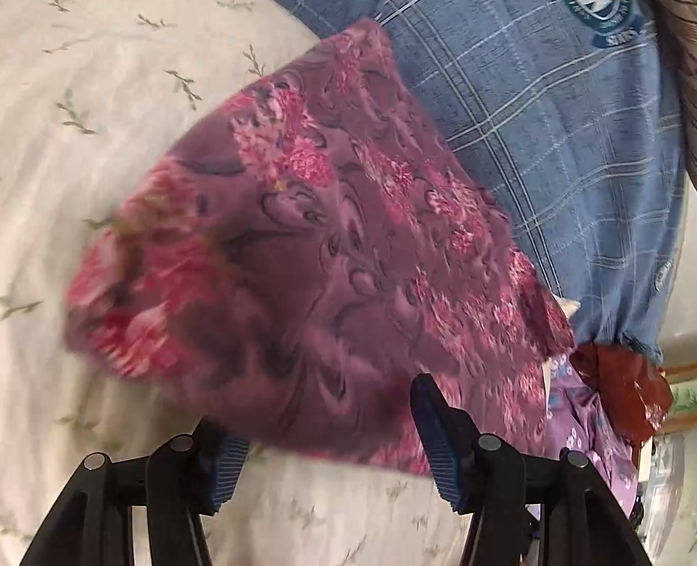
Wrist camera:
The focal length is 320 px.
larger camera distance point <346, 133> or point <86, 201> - point <346, 133>
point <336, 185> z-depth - 0.127 m
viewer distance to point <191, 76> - 0.109 m
